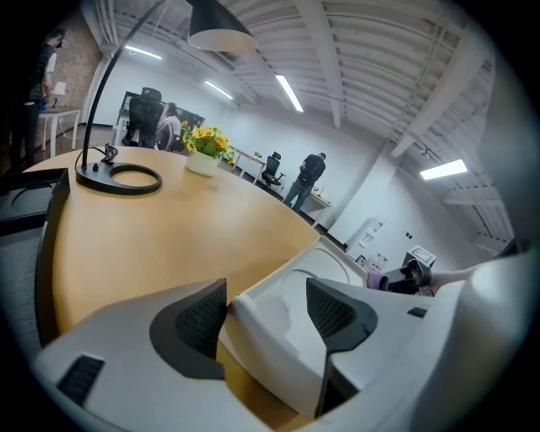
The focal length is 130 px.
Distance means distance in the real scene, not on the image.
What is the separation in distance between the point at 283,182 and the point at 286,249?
141.80 inches

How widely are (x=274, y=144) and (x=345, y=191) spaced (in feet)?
8.247

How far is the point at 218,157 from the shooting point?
44.1 cm

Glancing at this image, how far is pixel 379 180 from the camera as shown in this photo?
252.3 cm

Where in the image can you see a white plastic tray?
(278,338)

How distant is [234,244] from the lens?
0.235m

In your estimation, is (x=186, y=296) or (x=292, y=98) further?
(x=292, y=98)

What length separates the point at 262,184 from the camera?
3952 mm

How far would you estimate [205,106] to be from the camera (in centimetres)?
361.2

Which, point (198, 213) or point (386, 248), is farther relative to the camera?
point (386, 248)

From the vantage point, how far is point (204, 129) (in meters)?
0.367

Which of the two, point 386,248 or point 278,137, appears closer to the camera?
point 386,248

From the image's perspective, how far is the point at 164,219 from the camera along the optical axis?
7.28 inches

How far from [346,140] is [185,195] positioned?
3.911 meters

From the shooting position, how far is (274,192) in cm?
384.8

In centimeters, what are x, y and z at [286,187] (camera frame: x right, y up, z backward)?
(48.7, 80.0, -372.4)

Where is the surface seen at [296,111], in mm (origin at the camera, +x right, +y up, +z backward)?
(813, 3158, -3257)

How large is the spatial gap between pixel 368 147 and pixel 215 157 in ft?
12.639
